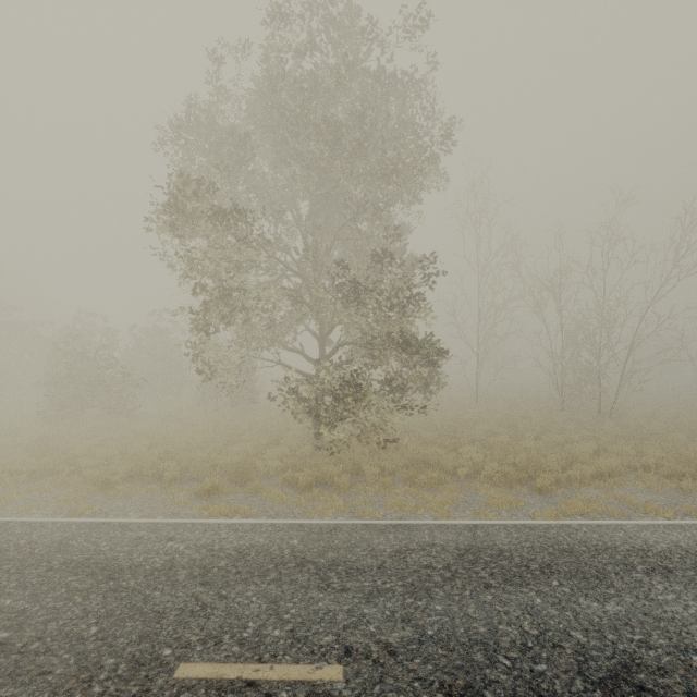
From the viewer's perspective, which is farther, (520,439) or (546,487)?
(520,439)

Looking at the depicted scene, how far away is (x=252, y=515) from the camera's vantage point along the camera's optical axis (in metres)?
7.74

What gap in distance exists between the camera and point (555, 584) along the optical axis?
509 cm

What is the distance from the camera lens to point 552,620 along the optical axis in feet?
14.4

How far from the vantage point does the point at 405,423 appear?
58.9 feet

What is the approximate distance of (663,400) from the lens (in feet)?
83.7

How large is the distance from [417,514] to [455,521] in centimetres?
94

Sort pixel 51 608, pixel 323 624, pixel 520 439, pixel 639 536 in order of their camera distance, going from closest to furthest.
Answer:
1. pixel 323 624
2. pixel 51 608
3. pixel 639 536
4. pixel 520 439

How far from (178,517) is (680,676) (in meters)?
8.35

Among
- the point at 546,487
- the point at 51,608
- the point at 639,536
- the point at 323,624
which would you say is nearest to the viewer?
the point at 323,624

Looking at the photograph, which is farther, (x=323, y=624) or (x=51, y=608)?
(x=51, y=608)

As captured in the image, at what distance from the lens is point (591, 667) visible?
3715 millimetres

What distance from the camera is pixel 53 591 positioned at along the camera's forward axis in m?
4.98

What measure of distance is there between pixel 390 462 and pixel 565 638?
7456 mm

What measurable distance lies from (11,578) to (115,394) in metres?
15.7

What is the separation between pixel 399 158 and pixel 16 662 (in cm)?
1332

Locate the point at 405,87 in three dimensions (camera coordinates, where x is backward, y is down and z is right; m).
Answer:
(-10.61, -7.94, 1.74)

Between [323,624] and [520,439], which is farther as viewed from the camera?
[520,439]

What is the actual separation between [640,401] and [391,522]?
25.2 m

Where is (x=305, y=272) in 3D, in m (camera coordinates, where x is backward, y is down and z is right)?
(-14.24, -3.09, -1.76)

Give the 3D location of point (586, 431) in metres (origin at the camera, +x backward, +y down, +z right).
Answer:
(-14.92, 3.57, 10.19)

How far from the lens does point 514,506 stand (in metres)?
8.26

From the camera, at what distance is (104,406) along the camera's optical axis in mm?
18531
